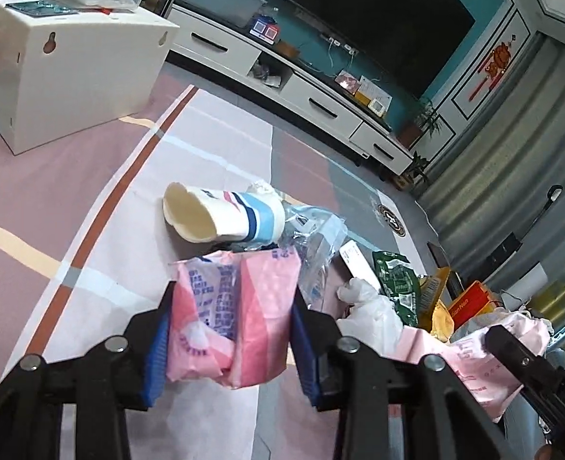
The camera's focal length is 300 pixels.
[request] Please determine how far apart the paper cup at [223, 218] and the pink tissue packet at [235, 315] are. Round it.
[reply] 11 cm
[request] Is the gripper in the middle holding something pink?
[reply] Yes, a pink packet
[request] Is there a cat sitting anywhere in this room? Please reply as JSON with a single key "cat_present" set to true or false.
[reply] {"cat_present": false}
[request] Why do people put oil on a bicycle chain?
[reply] Oil reduces friction and helps keep the chain from rusting.
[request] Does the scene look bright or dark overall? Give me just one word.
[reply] Bright
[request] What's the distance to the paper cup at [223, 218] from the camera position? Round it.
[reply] 20 cm
